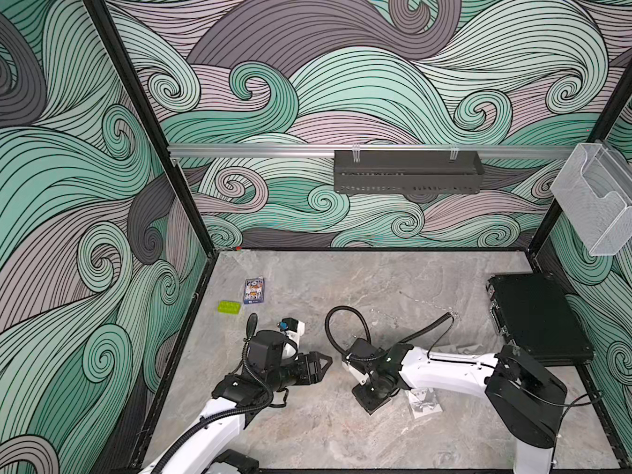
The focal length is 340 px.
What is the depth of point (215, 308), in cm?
106.0
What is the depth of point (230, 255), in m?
1.22
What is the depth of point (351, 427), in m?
0.84
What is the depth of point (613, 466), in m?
0.79
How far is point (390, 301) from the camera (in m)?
1.10
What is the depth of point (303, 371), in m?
0.73
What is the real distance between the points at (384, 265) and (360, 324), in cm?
39.4
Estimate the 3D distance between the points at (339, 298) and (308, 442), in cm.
43.8
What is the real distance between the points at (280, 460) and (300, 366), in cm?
25.0
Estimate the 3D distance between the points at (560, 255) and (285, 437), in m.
1.01
